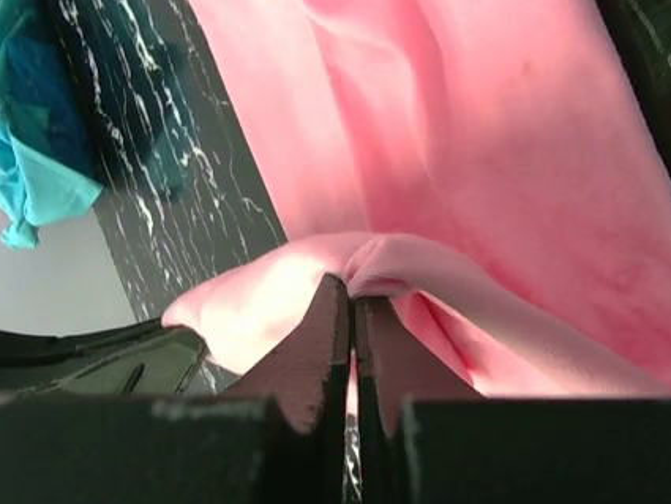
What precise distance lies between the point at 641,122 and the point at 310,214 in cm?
18.2

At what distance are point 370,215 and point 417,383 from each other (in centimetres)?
18.0

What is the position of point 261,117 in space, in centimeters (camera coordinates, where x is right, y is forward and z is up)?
(-3.9, 32.2, 7.1)

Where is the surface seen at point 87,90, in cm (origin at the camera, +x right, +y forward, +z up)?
(-25.4, 63.1, 16.5)

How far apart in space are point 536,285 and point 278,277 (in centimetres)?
8.1

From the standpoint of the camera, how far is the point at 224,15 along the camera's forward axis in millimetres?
315

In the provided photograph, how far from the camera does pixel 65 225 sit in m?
0.84

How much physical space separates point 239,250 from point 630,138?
311 mm

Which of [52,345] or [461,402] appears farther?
[52,345]

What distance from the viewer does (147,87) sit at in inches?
18.71

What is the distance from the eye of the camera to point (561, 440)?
0.109ft

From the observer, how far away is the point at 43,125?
0.63 meters

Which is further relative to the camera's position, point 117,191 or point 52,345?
point 117,191

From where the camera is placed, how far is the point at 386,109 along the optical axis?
22.7 centimetres

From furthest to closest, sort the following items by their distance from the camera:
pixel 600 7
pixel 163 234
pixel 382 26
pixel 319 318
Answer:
pixel 163 234 → pixel 382 26 → pixel 600 7 → pixel 319 318

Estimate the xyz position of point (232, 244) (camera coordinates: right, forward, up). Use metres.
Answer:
(-0.071, 0.435, 0.006)

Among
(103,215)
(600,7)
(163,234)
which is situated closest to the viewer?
(600,7)

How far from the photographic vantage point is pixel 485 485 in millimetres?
32

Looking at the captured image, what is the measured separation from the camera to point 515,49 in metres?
0.17

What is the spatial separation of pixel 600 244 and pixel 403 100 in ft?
0.27

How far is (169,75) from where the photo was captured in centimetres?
42.7

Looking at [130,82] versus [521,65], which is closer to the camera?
[521,65]

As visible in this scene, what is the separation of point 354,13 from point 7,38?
554 millimetres
